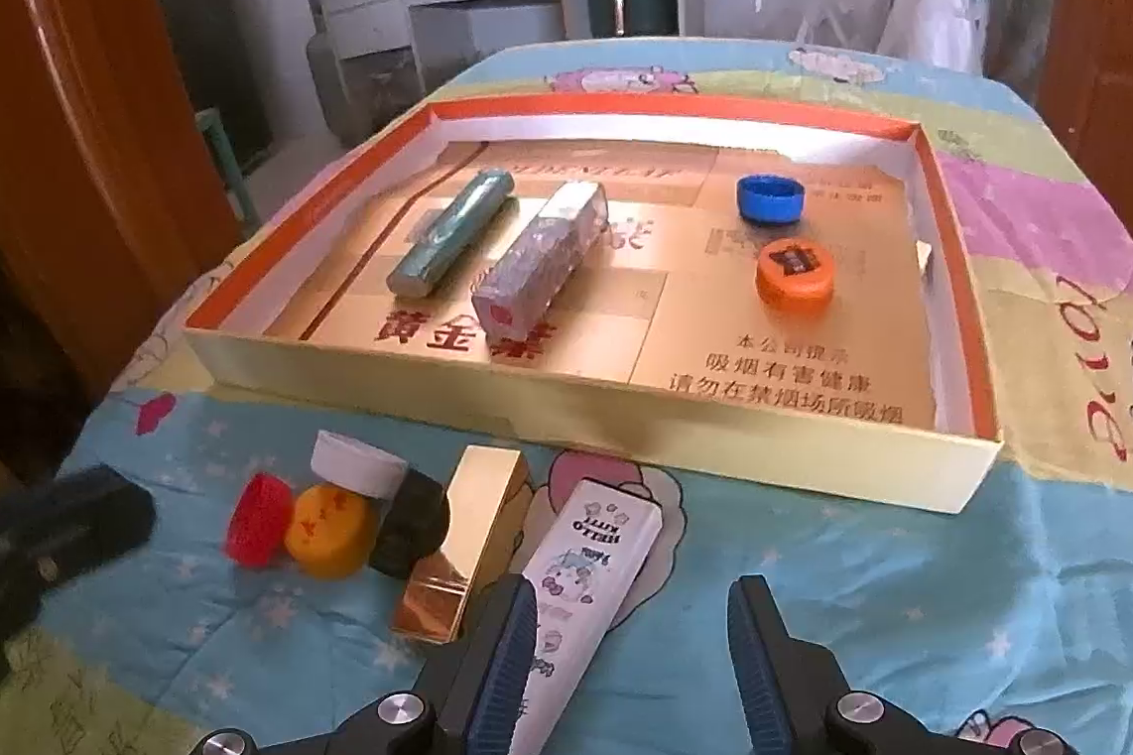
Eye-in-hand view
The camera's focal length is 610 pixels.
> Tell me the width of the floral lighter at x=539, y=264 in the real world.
approximately 27 millimetres
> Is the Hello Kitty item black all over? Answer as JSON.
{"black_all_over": false, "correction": "The Hello Kitty item is mostly white"}
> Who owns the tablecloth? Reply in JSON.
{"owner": null, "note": "can't tell from the photo"}
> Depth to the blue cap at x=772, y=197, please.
approximately 240 millimetres
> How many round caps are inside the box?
Two caps
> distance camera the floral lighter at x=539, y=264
approximately 220 millimetres
